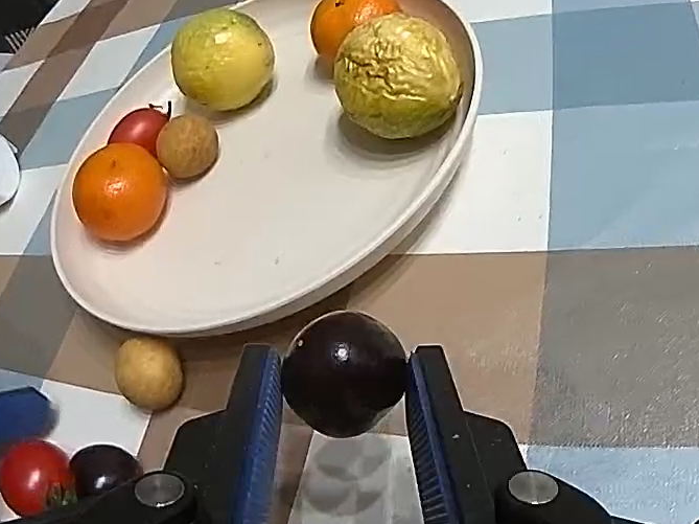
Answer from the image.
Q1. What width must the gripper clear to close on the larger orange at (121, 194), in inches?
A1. Close to 1.6 in.

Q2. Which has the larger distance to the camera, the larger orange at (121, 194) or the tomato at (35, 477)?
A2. It would be the larger orange.

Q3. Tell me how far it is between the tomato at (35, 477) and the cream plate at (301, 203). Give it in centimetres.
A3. Somewhere around 14.4 cm.

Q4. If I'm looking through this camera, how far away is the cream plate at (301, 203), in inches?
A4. About 9.9 in from the camera.

